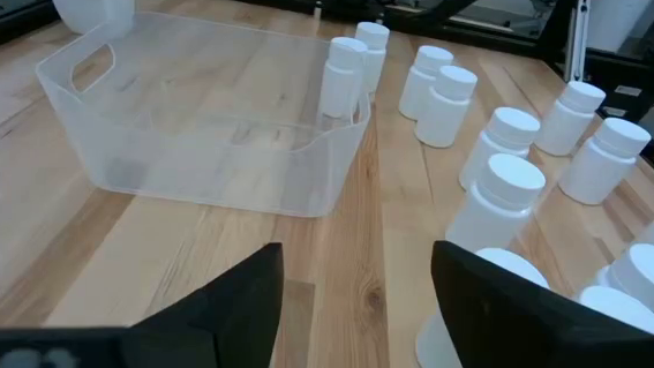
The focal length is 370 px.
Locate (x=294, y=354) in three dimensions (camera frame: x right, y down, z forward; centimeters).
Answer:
(-1.6, 8.7, 18.7)

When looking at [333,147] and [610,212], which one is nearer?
[333,147]

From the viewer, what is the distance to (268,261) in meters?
0.090

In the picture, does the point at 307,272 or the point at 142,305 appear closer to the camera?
the point at 142,305

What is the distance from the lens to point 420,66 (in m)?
0.379

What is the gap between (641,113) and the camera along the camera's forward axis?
2.339ft

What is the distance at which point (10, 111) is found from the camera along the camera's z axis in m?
0.306

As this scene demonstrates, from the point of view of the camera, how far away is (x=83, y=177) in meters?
0.261

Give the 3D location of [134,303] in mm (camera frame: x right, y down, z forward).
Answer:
(-102, 63, 195)

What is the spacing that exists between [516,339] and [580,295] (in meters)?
0.120

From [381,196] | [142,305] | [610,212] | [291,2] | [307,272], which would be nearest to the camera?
[142,305]

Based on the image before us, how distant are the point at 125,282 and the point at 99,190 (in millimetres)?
83

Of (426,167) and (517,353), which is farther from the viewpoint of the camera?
(426,167)

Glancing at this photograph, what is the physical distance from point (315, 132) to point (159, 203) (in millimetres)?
158

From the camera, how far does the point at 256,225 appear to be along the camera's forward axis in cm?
25.2

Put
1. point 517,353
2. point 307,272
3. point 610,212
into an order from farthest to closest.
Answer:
1. point 610,212
2. point 307,272
3. point 517,353

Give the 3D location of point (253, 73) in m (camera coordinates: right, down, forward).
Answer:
(-0.076, -0.114, 0.387)

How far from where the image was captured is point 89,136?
0.225 m

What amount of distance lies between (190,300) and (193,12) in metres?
0.602

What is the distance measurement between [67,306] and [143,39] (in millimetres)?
220

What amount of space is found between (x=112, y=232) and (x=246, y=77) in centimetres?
23.2

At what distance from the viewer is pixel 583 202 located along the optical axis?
1.102 ft

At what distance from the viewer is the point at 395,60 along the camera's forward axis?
1.794 ft
